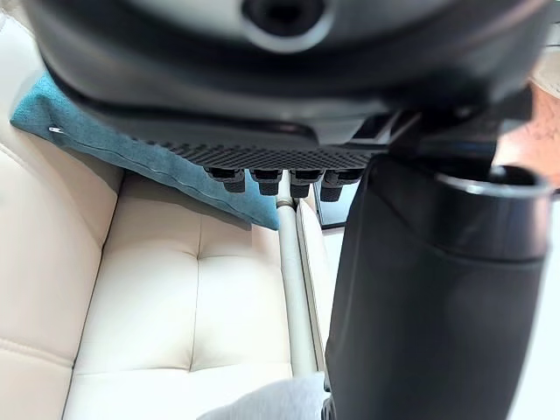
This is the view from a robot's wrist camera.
(1) The surface at 297,248 vs the surface at 20,174, which is nearer the lens?
Solution: The surface at 20,174.
(2) How far is the surface at 22,264 from me, looking through this camera?
Solution: ~31.5 centimeters.
(3) depth from camera for the surface at 326,387
Solution: ~11.7 centimeters.
